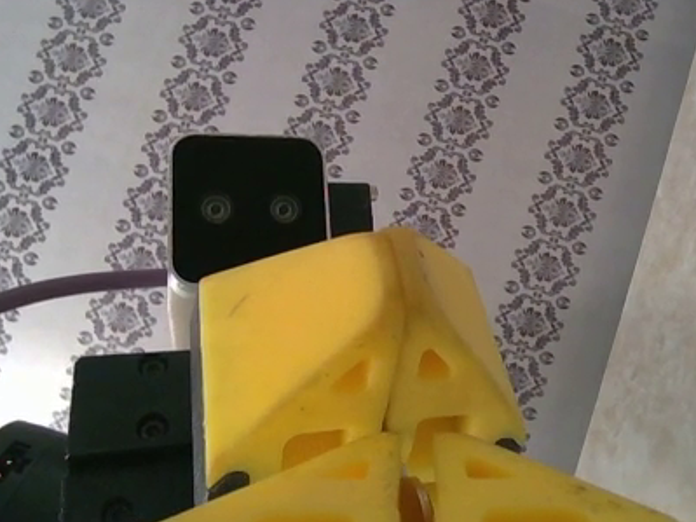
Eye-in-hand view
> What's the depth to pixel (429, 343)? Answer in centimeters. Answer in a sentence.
The distance between the lens and pixel (429, 343) is 9.7 cm.
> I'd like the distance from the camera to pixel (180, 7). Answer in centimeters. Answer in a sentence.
Pixel (180, 7) lies at roughly 71.7 cm from the camera.
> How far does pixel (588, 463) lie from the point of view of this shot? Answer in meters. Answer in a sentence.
The camera is separated from pixel (588, 463) by 0.613 m.
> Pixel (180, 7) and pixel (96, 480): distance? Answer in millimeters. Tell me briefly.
Straight-line distance, pixel (180, 7) to pixel (96, 480): 657 mm.
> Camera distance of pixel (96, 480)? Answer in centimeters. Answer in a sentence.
The estimated depth of pixel (96, 480) from the camera is 15.1 cm.
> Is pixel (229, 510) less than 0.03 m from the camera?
no
